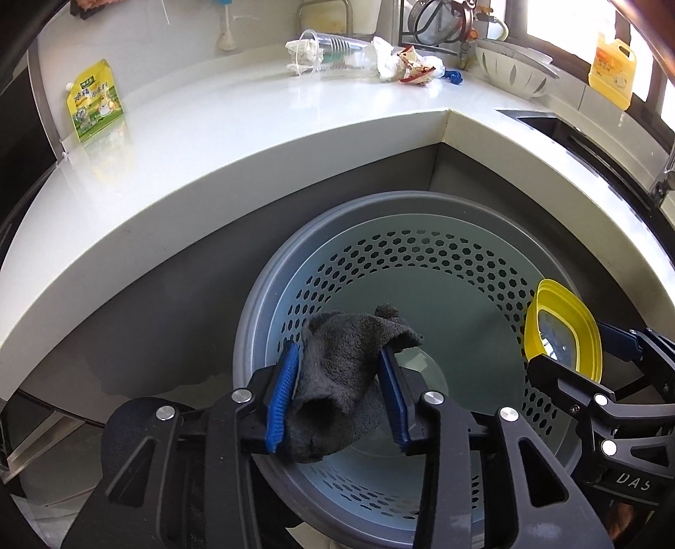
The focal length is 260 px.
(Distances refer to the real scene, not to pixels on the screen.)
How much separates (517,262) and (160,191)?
274 mm

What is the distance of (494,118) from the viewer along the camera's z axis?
0.600ft

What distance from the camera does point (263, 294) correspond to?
15.2 centimetres

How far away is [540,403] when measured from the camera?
163 mm

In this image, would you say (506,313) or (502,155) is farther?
(506,313)

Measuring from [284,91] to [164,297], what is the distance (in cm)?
22.1

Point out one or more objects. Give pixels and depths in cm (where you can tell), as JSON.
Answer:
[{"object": "dark grey cloth", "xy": [342, 372], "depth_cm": 10.4}, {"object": "grey perforated bin", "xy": [422, 270], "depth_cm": 26.8}, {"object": "clear cup", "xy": [329, 51]}, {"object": "white counter", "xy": [253, 127], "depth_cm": 14.3}]

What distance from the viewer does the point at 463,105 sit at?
196 millimetres

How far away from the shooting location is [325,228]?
0.607 ft

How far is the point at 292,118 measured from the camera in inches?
5.87

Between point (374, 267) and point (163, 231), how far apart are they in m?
0.195

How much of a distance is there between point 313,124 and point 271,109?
0.056 m

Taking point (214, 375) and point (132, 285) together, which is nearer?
point (132, 285)

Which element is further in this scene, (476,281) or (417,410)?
(476,281)

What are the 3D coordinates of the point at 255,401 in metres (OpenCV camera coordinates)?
(-0.026, 0.038, 0.074)

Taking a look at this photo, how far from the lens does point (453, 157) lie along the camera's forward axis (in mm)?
225

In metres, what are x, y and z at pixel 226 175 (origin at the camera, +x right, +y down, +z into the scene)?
(-0.058, -0.056, 0.118)

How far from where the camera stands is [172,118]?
19.2cm
